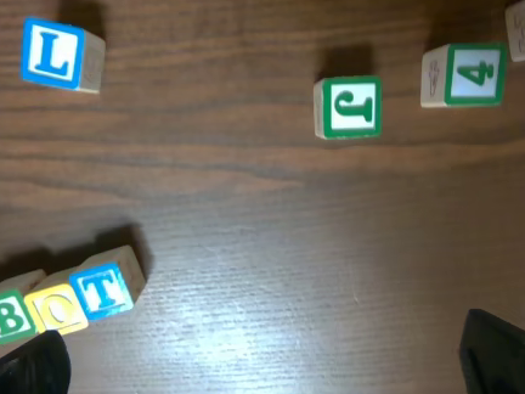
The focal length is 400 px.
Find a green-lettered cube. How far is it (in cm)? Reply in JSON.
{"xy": [463, 67], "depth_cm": 19.8}
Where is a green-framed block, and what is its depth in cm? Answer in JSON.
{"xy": [1, 309], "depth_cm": 22.2}
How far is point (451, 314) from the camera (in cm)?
26.4
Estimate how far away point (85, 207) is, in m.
0.25
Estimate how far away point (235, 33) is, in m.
0.22
